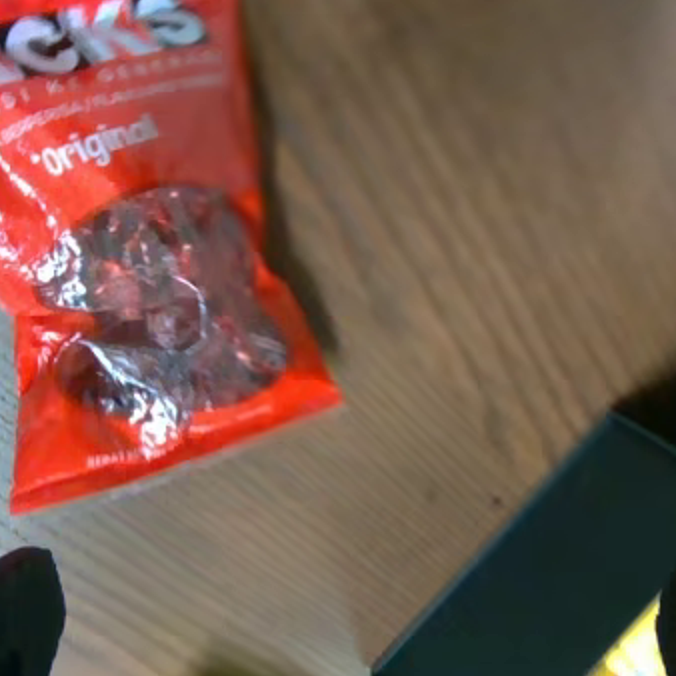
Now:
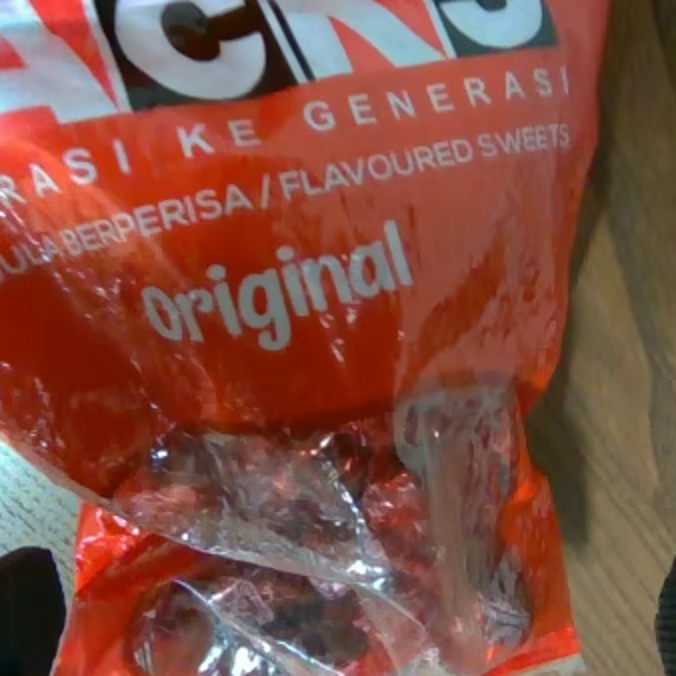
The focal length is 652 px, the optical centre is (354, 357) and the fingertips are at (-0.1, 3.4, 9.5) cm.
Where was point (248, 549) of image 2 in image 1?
[110, 280]
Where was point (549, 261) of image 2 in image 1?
[231, 132]
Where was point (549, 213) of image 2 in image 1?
[222, 110]
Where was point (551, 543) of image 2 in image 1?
[299, 325]
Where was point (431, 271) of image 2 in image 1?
[167, 132]
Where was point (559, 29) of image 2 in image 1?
[212, 35]
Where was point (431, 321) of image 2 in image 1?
[172, 152]
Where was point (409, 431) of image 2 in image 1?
[174, 207]
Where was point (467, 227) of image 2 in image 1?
[181, 114]
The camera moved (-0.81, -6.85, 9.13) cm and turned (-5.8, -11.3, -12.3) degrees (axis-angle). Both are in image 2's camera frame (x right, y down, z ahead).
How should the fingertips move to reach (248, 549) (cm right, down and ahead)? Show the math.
Match in image 1: (110, 280)
Lens distortion: small
Without the rotation = (110, 280) rotated by (5.8, 11.3, 12.3) degrees = (272, 182)
Disparity in y = 182 - 549 = -367 px
Pixels from centre = 182 - 357 = -175 px
Depth = (focal length × move down - pixels from centre × move ahead) / disparity = (652 × (-6.85) - (-175) × 9.13) / (-367) = (-4466.2 - (-1597.75)) / (-367) = -2868.45 / (-367) = 7.8 cm
Right of the camera = (x - centre x) × depth / focal length = (248 - 354) × 7.8 / 652 = -1.3 cm
Down from the camera = (y - centre y) × depth / focal length = (549 - 357) × 7.8 / 652 = 2.3 cm
From the fingertips = (right, down, depth) - fingertips = (-1.3, 2.3, 7.8) - (-0.1, 3.4, 9.5) = (-1.2, -1.1, -1.7) cm
Between the fingers? maybe
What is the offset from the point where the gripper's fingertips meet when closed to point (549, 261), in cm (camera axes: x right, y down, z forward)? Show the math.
Match in image 1: (231, 132)
Lens distortion: small
Without the rotation = (231, 132) rotated by (5.8, 11.3, 12.3) degrees = (417, 50)
Disparity in y = 50 - 261 = -211 px
Pixels from centre = 50 - 357 = -307 px
Depth = (focal length × move down - pixels from centre × move ahead) / disparity = (652 × (-6.85) - (-307) × 9.13) / (-211) = (-4466.2 - (-2802.91)) / (-211) = -1663.29 / (-211) = 7.9 cm
Right of the camera = (x - centre x) × depth / focal length = (549 - 354) × 7.9 / 652 = 2.4 cm
Down from the camera = (y - centre y) × depth / focal length = (261 - 357) × 7.9 / 652 = -1.2 cm
From the fingertips = (right, down, depth) - fingertips = (2.4, -1.2, 7.9) - (-0.1, 3.4, 9.5) = (2.5, -4.6, -1.6) cm
Between the fingers? no
